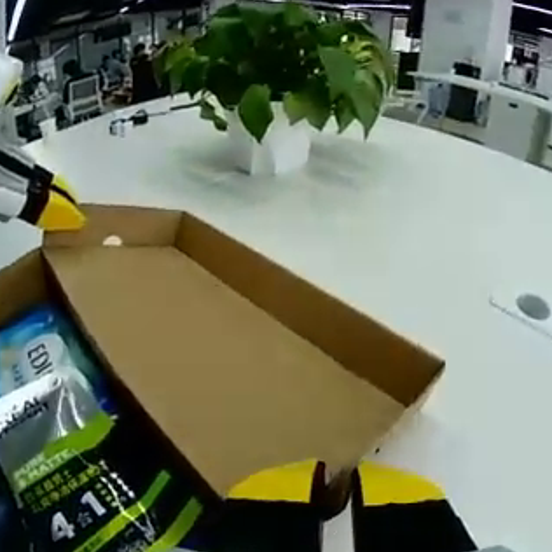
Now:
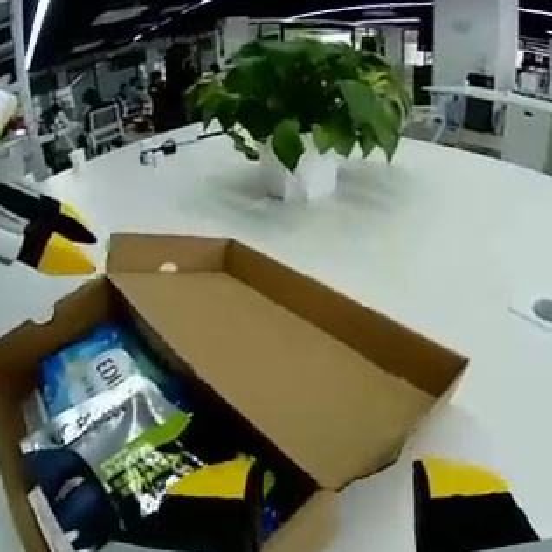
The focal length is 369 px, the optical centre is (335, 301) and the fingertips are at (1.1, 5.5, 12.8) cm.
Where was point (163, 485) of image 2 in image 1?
[79, 503]
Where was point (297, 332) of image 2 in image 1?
[249, 320]
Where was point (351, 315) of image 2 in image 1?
[313, 304]
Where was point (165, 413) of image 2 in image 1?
[87, 413]
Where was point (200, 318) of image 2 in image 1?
[134, 301]
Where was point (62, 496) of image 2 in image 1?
out of view
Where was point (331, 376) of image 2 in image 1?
[281, 376]
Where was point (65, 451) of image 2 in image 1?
out of view
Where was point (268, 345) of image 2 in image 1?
[209, 335]
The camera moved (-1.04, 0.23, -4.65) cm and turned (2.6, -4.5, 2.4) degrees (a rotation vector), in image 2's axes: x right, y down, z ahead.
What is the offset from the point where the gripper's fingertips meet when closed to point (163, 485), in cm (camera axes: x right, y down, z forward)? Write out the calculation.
Match in image 1: (79, 503)
Lens distortion: too large to triangulate
Depth by eye ≈ 17.4 cm
Right of the camera ≈ -9.8 cm
Down from the camera ≈ 10.5 cm
Offset = (right, down, depth) - fingertips = (-9.8, 10.5, 17.4) - (1.1, 5.5, 12.8) = (-10.9, 5.0, 4.6) cm
Between the fingers? no
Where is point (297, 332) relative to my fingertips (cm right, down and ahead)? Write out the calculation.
Match in image 1: (249, 320)
Lens distortion: too large to triangulate
Depth by eye ≈ 32.3 cm
Right of the camera = (x - centre x) × depth / focal length = (297 - 335) × 32.3 / 369 = -3.3 cm
Down from the camera = (y - centre y) × depth / focal length = (332 - 301) × 32.3 / 369 = 2.7 cm
Offset = (right, down, depth) - fingertips = (-3.3, 2.7, 32.3) - (1.1, 5.5, 12.8) = (-4.4, -2.8, 19.5) cm
Between the fingers? no
